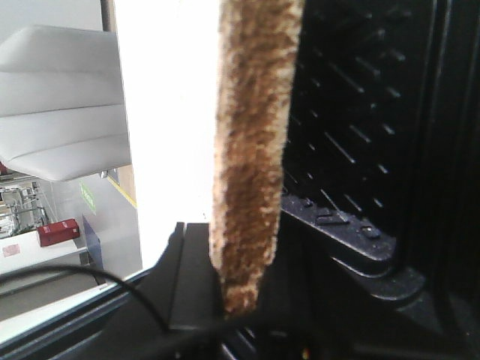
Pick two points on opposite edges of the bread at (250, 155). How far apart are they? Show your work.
Actual size ≈ 1.4 cm
Opposite edges: (215, 153), (280, 158)
Apparent size = √((280 − 215)² + (158 − 153)²) = 65 px
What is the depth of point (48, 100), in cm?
121.4
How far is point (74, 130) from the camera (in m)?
1.236
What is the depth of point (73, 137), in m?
1.229
